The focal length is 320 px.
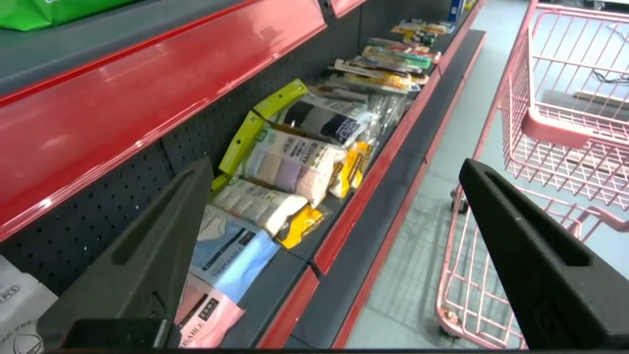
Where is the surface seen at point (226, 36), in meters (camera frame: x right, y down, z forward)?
(-0.053, -0.086, 0.192)

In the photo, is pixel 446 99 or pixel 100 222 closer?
pixel 100 222

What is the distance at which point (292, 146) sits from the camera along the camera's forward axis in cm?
65.4

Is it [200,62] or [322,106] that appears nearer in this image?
[200,62]

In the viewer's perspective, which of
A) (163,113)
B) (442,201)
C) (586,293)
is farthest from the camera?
(442,201)

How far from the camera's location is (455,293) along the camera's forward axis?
1.032 m

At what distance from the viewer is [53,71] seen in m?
0.131

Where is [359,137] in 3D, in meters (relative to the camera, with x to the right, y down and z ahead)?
(0.092, -0.093, 0.676)

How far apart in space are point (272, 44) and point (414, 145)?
4.023 feet

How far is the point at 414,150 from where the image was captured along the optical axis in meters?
1.337

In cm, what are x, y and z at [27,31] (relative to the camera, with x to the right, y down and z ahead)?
(-14.3, -7.5, 16.1)

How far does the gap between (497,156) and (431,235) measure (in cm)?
66.6

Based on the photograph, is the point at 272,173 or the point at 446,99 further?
the point at 446,99

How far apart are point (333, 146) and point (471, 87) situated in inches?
66.52

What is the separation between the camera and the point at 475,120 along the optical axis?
173.5 cm

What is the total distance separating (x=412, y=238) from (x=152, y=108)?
1150 millimetres

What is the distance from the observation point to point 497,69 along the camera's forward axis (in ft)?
7.040

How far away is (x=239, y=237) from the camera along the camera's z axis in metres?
0.532

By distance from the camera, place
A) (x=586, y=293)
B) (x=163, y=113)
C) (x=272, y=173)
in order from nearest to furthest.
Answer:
(x=586, y=293) → (x=163, y=113) → (x=272, y=173)

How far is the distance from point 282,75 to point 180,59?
699 mm

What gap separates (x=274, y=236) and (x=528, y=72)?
0.537m

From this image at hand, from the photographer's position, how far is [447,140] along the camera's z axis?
160.5cm

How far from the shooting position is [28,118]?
0.123 m
